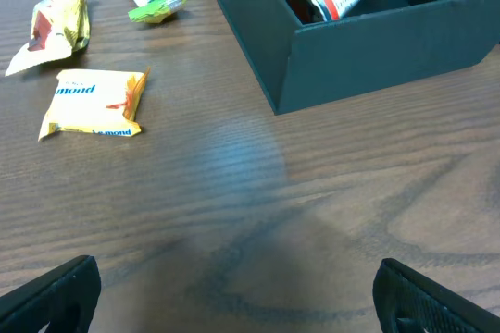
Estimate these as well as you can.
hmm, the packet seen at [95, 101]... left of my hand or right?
left
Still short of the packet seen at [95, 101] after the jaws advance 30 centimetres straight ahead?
Nope
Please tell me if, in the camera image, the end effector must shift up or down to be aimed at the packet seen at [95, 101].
up
